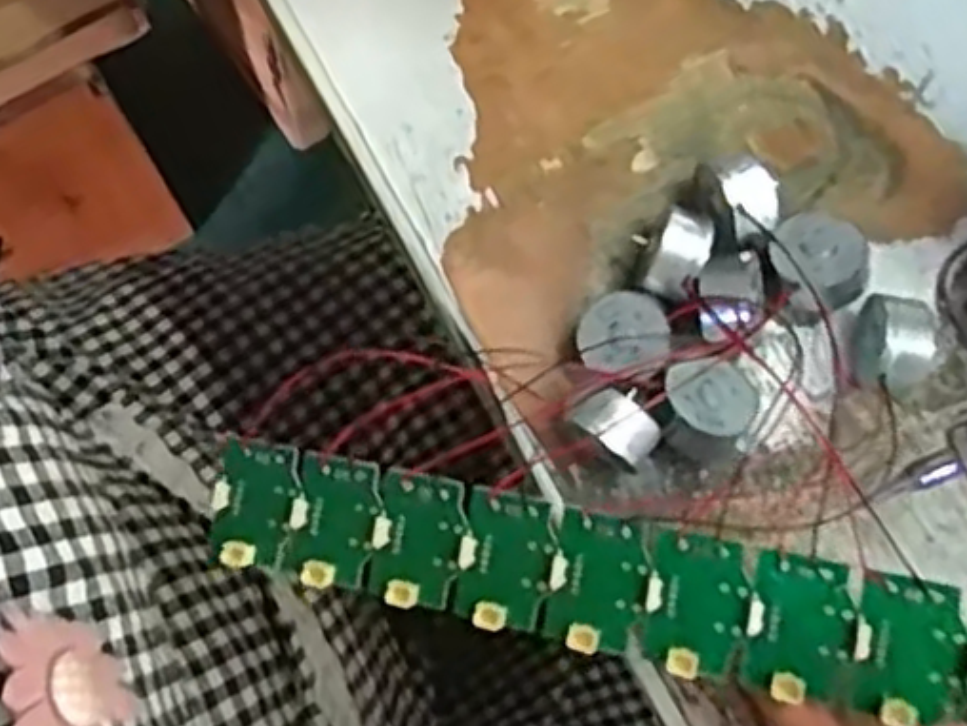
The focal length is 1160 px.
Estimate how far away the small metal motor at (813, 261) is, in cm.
30.2
